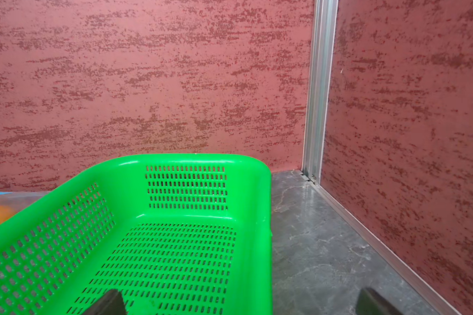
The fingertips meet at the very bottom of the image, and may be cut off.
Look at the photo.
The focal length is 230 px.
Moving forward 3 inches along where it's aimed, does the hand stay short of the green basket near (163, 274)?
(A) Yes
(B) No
A
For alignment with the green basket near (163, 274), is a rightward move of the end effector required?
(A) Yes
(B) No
B
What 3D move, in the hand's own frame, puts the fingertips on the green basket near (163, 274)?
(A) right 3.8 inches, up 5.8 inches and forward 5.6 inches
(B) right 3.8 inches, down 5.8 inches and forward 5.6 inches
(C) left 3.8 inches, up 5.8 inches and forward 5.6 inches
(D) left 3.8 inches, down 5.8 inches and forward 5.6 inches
D
